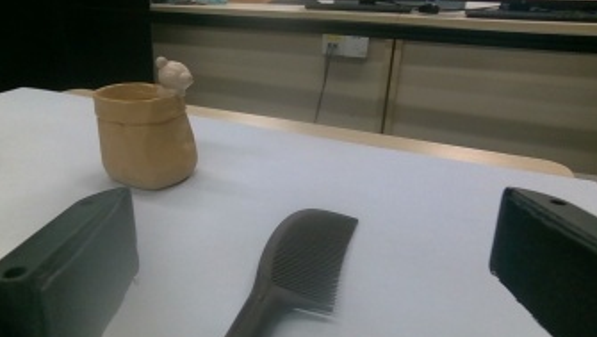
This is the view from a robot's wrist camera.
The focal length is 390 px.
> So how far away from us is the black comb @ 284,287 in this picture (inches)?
It's 8.6 in away.
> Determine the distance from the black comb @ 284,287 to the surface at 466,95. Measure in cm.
About 137.8 cm.
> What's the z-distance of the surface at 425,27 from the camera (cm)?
That's 130.3 cm.
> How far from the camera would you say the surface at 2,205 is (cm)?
I'd say 29.3 cm.
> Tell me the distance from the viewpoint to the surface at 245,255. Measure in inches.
10.0 in or so.
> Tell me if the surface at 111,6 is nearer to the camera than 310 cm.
yep
